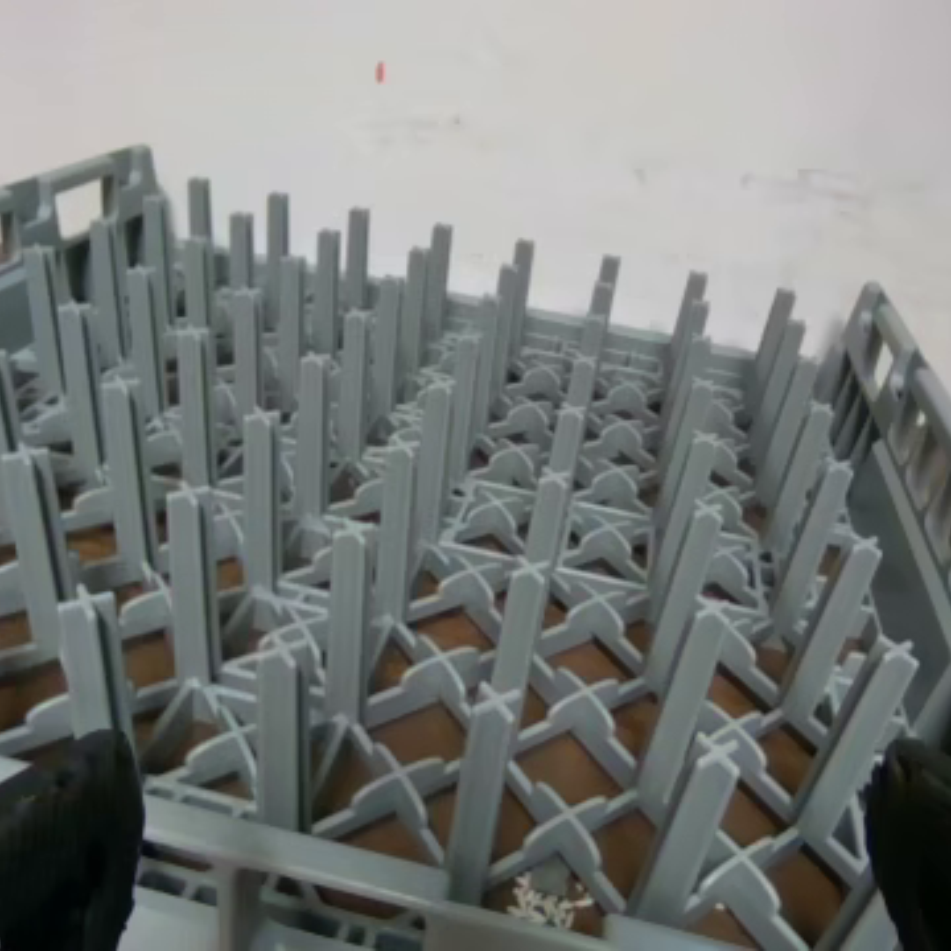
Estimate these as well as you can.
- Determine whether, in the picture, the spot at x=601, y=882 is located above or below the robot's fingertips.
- below
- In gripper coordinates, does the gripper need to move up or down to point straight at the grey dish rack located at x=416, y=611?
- down
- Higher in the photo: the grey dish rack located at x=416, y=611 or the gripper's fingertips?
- the grey dish rack located at x=416, y=611
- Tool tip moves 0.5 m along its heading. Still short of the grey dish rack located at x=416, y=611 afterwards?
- no
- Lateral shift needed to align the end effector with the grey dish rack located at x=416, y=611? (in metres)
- 0.038 m to the left
